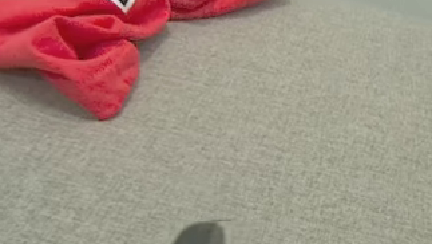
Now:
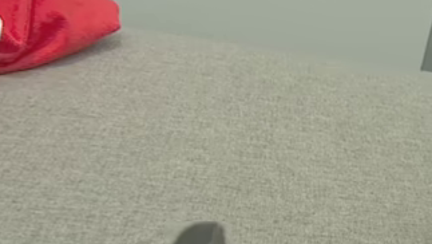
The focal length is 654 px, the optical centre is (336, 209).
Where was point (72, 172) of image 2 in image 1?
[255, 126]
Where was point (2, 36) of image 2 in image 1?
out of view
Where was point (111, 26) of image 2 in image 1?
out of view
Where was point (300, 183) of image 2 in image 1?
out of view
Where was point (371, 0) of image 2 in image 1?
out of view
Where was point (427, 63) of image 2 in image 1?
out of view
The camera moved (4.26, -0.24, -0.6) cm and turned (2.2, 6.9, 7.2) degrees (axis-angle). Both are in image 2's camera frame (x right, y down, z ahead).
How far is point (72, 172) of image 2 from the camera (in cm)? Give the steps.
In image 1: (255, 126)
Lens distortion: small
With the camera's turn undone = (255, 126) rotated by (-2.2, -6.9, -7.2) degrees = (166, 166)
Shift in x = 166 - 72 = 94 px
Pixels from centre = 166 - 336 = -170 px
Depth = (focal length × move right - pixels from centre × move ahead) / shift = (654 × 4.26 - (-170) × (-0.6)) / 94 = (2786.04 - 102) / 94 = 2684.04 / 94 = 28.6 cm
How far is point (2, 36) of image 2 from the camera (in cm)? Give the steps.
In image 1: out of view, so can't triangulate
Depth ≈ 33.1 cm
